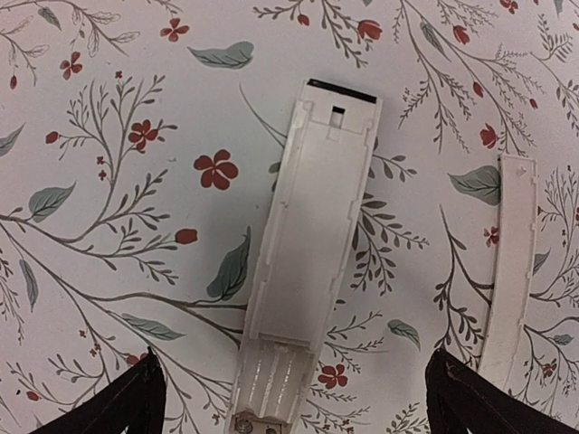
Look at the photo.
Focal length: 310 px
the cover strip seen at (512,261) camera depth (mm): 131
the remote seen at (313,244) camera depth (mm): 99
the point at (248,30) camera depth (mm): 116
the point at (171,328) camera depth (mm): 120
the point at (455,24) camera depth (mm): 124
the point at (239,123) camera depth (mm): 118
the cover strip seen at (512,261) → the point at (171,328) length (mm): 169
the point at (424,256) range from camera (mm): 128
